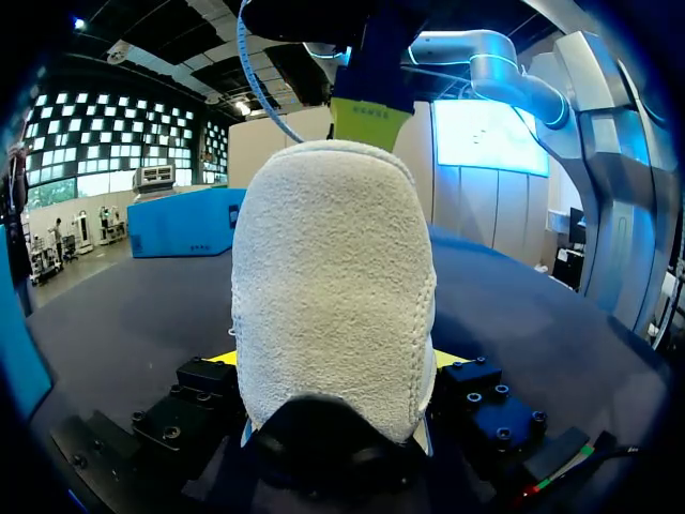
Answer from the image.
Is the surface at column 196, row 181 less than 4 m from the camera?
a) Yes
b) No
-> b) No
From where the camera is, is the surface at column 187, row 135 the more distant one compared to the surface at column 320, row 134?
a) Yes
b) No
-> a) Yes
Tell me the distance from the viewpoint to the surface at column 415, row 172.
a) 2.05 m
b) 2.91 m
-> a) 2.05 m
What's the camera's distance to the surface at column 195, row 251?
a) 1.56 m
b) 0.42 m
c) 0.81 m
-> b) 0.42 m
